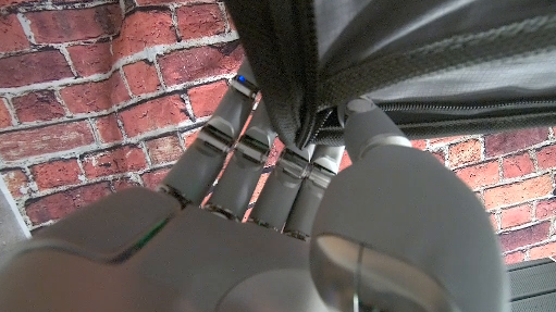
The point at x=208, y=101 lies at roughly 516 millimetres from the camera.
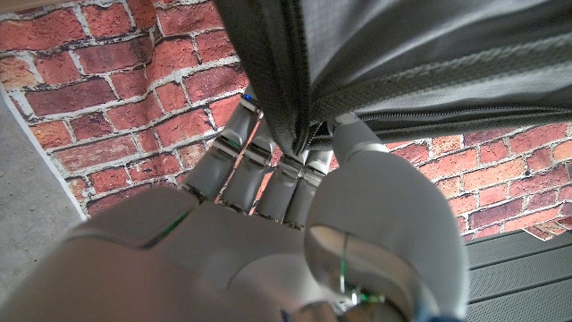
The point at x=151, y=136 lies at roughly 555 millimetres from the camera.
